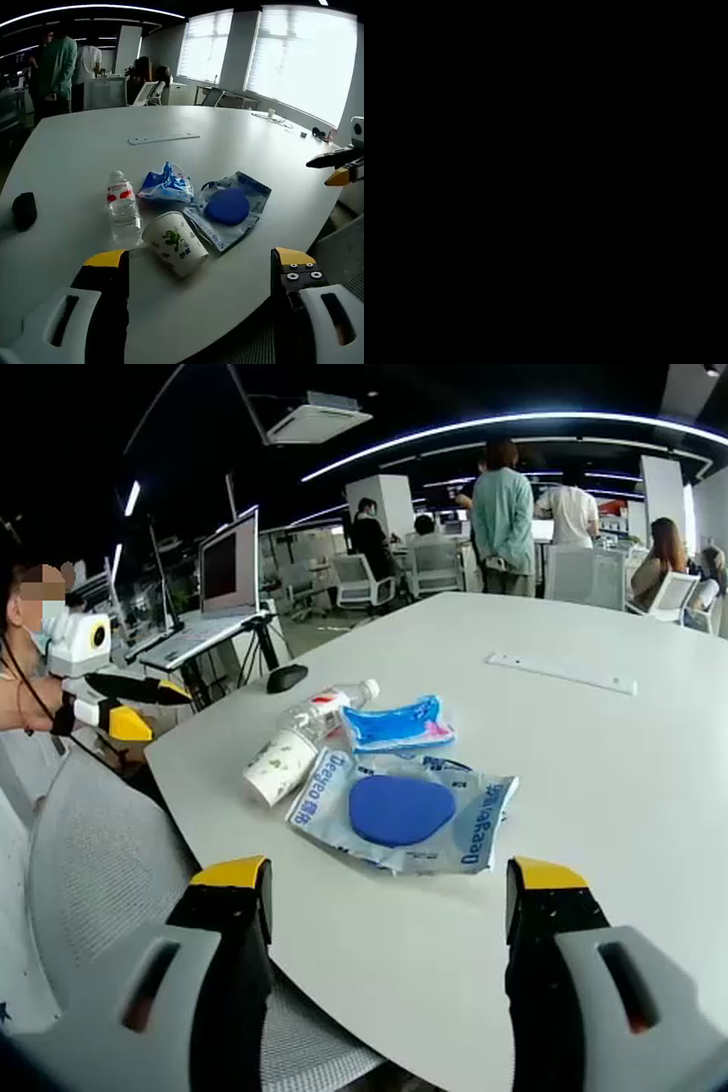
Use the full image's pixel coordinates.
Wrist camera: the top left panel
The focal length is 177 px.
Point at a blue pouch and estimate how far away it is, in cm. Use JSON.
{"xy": [227, 210], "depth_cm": 34.3}
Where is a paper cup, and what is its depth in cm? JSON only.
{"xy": [176, 242], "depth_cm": 21.9}
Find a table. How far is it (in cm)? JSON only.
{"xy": [78, 150], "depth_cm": 47.4}
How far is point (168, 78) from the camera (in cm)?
250.1
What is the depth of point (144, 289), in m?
0.20
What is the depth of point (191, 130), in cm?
79.1
